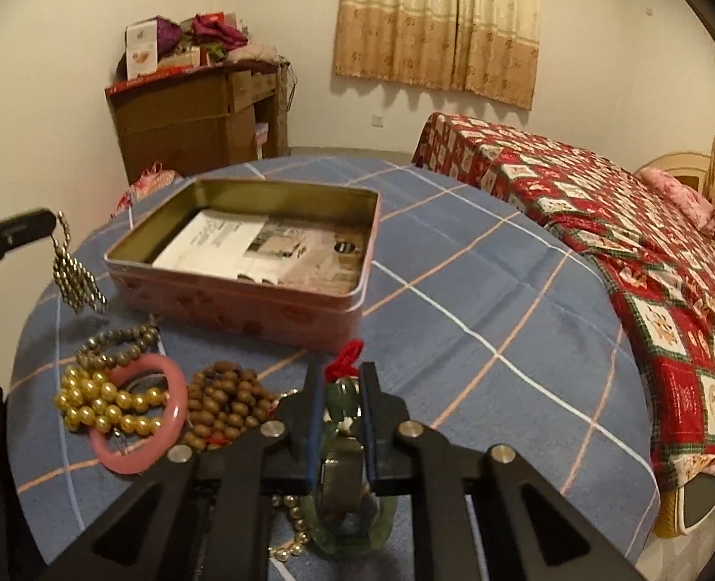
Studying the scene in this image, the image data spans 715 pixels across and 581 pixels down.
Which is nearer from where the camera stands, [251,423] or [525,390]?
[251,423]

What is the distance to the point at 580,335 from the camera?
0.671ft

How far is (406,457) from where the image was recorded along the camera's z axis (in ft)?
0.232

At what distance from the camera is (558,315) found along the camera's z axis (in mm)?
223

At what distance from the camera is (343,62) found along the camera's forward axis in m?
1.677

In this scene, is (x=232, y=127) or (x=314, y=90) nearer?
(x=232, y=127)

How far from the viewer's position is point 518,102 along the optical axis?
5.835ft

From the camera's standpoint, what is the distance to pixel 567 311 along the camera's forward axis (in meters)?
0.226

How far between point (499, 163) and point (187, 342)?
75.8 cm

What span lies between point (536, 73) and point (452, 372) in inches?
102.22

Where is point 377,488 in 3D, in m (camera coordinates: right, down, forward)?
(0.006, 0.050, 0.065)

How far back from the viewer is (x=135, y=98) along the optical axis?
2.696 ft

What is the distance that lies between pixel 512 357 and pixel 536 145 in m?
1.175

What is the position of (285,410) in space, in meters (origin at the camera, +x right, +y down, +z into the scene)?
(-0.022, 0.038, 0.088)

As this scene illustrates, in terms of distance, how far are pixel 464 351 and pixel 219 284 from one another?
0.538 ft

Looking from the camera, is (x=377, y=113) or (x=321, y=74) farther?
(x=377, y=113)

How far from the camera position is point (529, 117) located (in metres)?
1.902

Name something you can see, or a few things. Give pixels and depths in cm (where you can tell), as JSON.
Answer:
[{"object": "pink bangle", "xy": [174, 422]}, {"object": "tin", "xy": [248, 298], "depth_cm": 16.9}, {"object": "red patterned cover", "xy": [643, 234]}, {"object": "round table", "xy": [470, 303], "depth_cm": 23.3}, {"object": "green jade bangle", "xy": [381, 521]}, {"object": "strand", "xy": [75, 279]}]
